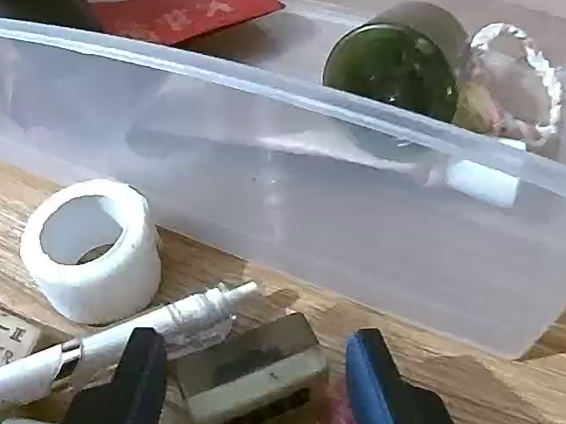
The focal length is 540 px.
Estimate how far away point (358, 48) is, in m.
0.147
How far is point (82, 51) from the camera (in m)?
0.118
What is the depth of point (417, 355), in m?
0.139
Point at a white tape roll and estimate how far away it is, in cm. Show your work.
Pixel: (88, 217)
Opposite edges: (28, 274), (156, 233)
Size in pixels = √((156 - 28)² + (274 - 233)²) = 134 px
Actual size ≈ 3.8 cm
Depth = focal length · actual size / size in pixels = 540 · 3.8 / 134 = 15.3 cm
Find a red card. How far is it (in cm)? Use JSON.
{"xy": [176, 17], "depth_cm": 22.2}
